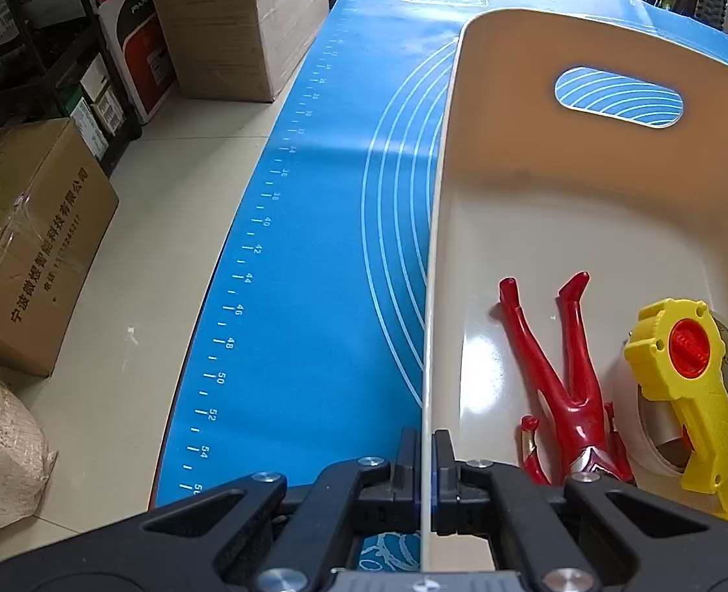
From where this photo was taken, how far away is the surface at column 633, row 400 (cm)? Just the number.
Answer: 20.7
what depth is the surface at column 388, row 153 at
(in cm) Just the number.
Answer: 31.4
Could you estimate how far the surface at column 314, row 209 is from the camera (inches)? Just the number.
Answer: 11.5
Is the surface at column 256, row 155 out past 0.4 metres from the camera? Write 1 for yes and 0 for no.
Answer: 1
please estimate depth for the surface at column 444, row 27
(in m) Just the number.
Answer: 0.390
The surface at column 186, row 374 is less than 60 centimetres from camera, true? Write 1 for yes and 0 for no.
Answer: 1
